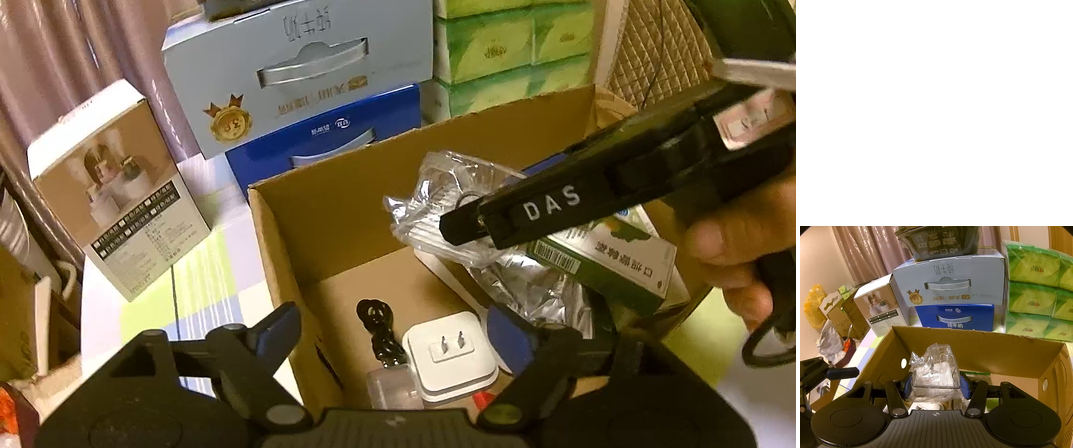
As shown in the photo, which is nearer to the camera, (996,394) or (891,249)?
(996,394)

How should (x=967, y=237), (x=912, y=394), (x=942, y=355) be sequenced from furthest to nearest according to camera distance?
(x=967, y=237) → (x=942, y=355) → (x=912, y=394)

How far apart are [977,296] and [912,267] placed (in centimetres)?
18.0

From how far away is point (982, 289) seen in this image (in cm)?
27.5

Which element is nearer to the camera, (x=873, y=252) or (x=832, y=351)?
(x=832, y=351)

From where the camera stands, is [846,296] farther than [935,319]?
Yes

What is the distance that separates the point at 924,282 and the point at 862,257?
5.135ft

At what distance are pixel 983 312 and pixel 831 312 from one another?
3.992ft

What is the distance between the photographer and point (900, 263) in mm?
1187

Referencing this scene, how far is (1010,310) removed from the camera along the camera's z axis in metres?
0.277

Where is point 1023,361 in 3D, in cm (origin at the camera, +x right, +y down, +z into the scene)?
(17.3, 3.7, 20.5)

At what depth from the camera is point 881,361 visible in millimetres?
238

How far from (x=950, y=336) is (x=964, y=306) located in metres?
0.146

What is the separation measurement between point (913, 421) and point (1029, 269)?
1.044 ft

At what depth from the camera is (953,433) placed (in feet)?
0.140

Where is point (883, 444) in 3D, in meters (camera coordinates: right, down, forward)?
(-0.020, 0.039, 0.034)

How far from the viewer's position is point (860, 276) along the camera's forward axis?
1.407m

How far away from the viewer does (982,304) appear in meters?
0.309

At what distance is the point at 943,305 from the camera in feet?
1.140

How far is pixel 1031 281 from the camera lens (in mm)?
202

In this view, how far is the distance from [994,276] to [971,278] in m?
0.056

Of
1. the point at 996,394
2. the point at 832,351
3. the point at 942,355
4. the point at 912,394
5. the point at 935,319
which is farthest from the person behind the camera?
the point at 832,351

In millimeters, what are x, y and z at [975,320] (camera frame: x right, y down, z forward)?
(117, -65, 353)
